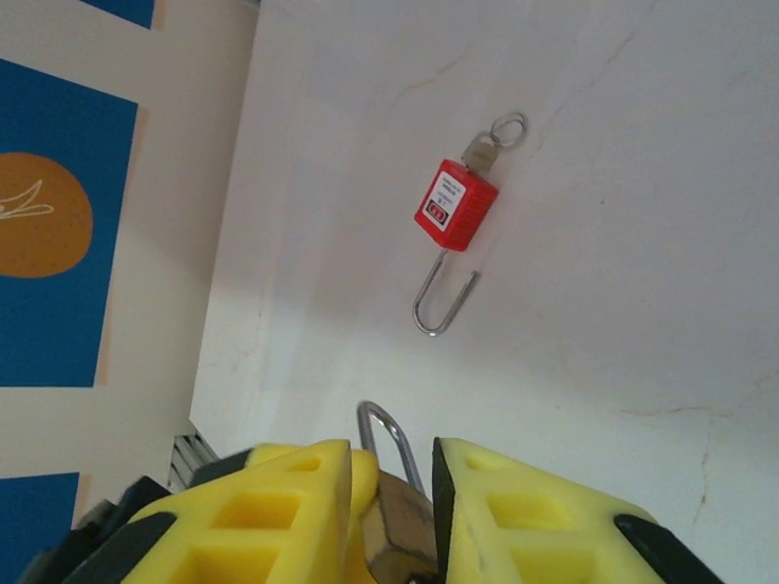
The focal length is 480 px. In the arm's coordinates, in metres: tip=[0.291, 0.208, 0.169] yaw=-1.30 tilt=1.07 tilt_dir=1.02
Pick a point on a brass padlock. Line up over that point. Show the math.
Brass padlock: at (409, 535)
Where the gripper would land: (703, 434)
Offset right in the image ~ -0.011 m
Offset up in the image ~ -0.019 m
Image right, in the arm's axes = (cos(yaw), sin(yaw)) = (cos(-1.30), sin(-1.30)) = (0.267, -0.964)
Image up, in the arm's axes = (-sin(yaw), cos(yaw)) = (0.964, 0.267)
Move = offset right * image right + offset up * image up = -0.011 * (0.267, -0.964) + (-0.019) * (0.964, 0.267) = (-0.021, 0.006) m
New position = tip + move = (0.291, 0.208) + (-0.021, 0.006) = (0.270, 0.214) m
Length of the move = sqrt((-0.021)**2 + 0.006**2) = 0.022 m
Already lined up (within 0.02 m)? 0.022 >= 0.02, so no
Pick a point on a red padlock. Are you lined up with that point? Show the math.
Red padlock: at (458, 206)
Where the gripper would land: (703, 434)
Offset right in the image ~ -0.108 m
Offset up in the image ~ 0.127 m
Image right, in the arm's axes = (cos(yaw), sin(yaw)) = (cos(-1.30), sin(-1.30)) = (0.267, -0.964)
Image up, in the arm's axes = (-sin(yaw), cos(yaw)) = (0.964, 0.267)
Move = offset right * image right + offset up * image up = -0.108 * (0.267, -0.964) + 0.127 * (0.964, 0.267) = (0.094, 0.138) m
New position = tip + move = (0.291, 0.208) + (0.094, 0.138) = (0.385, 0.346) m
Length of the move = sqrt(0.094**2 + 0.138**2) = 0.167 m
Lined up (within 0.02 m)? 0.167 >= 0.02, so no
